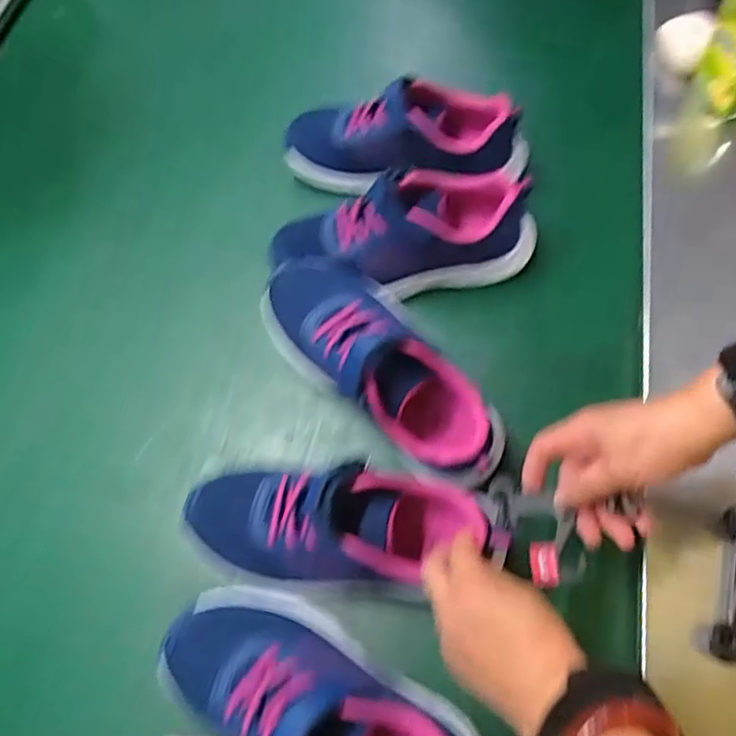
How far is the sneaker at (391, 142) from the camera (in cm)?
59.7
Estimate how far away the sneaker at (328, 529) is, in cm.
44.2
